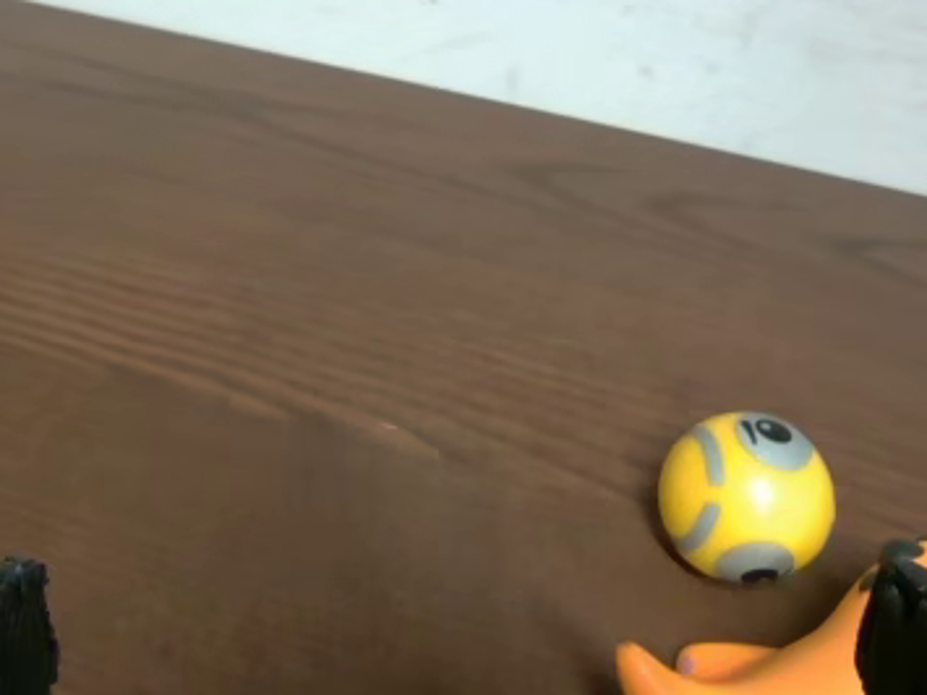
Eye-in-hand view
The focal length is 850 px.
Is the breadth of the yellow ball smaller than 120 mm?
yep
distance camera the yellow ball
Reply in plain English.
Roughly 273 mm from the viewpoint.
